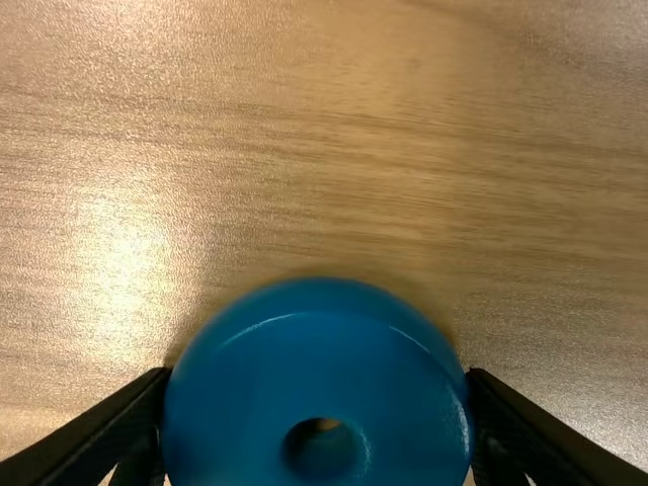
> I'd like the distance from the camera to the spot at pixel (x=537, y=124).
3.4 inches
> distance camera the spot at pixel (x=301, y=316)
3.0 inches
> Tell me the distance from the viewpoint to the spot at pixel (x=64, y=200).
3.4 inches
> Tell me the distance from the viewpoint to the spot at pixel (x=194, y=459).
3.1 inches
